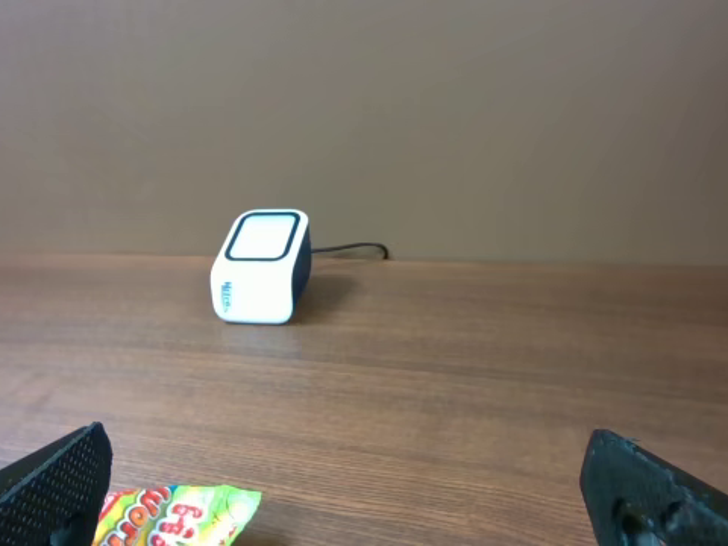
pixel (x=360, y=342) depth (from camera) - 18.8 in
pixel (x=426, y=229) distance from lens - 24.8 in
distance between pixel (x=681, y=185) and pixel (x=480, y=246) - 8.9 in
pixel (x=608, y=484) distance to camera - 3.4 in
